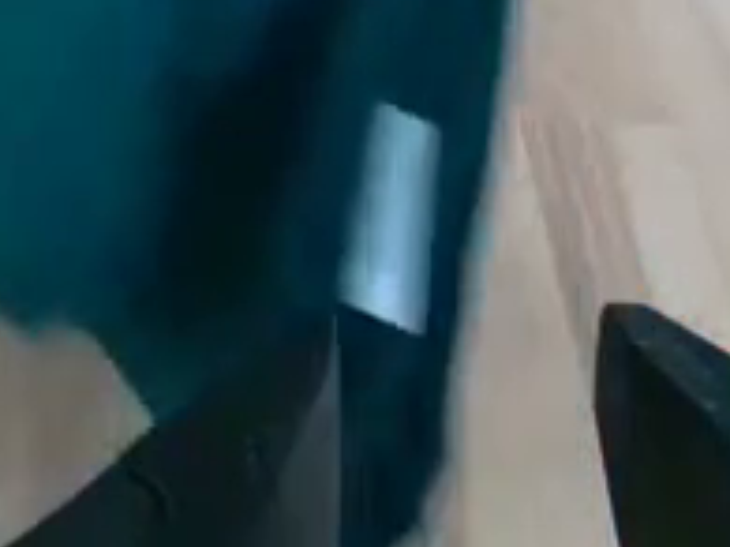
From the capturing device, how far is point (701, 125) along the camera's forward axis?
34.9 cm

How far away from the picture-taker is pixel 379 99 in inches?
5.48

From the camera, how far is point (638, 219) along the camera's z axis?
0.33 meters

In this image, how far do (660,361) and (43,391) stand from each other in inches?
7.72

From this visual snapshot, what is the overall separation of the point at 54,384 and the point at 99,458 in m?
0.02

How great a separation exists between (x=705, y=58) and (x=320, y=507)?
308mm

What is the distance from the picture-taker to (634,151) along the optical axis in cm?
33.8

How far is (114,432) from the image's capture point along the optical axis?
0.865 feet

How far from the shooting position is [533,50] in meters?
0.35

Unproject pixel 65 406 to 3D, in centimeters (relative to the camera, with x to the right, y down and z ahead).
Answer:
(-6.5, 2.8, 26.4)

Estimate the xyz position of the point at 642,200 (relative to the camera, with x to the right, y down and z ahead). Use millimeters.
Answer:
(75, -20, 330)

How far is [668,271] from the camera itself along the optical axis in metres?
0.32

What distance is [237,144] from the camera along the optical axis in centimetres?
14.5

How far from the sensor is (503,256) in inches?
12.20

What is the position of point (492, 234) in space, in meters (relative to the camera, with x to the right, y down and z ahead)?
(0.032, -0.011, 0.314)
